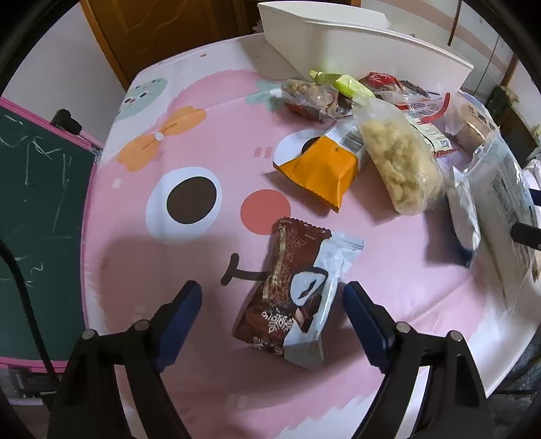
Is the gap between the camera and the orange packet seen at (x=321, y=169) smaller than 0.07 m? No.
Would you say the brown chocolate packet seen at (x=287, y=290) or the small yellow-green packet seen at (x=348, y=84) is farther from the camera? The small yellow-green packet.
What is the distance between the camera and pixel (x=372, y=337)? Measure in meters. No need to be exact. 0.07 m.
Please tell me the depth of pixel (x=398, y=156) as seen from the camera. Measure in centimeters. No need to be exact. 11 cm.
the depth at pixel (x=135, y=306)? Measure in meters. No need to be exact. 0.12 m.
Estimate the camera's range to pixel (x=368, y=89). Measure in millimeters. 137 mm.
